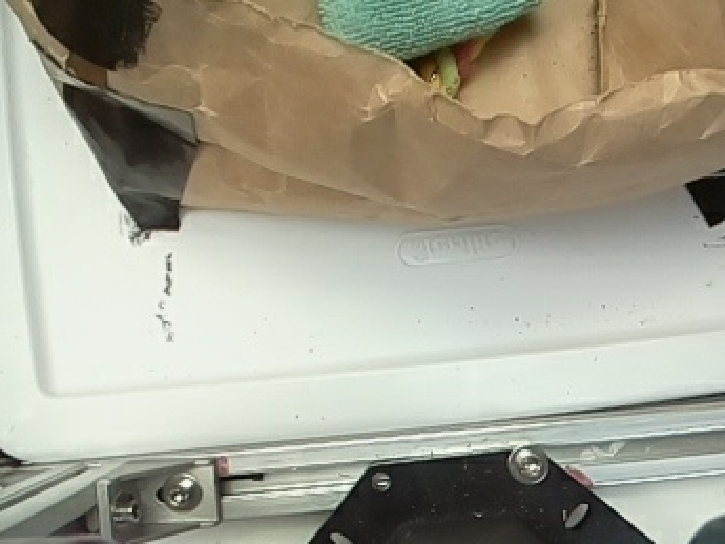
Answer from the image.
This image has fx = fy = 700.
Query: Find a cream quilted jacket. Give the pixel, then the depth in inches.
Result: No cream quilted jacket in view, so I can't say.
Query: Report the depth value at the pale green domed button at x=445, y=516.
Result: There isn't a pale green domed button in this view.
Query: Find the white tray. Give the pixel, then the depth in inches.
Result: x=490, y=318, 11.4 inches
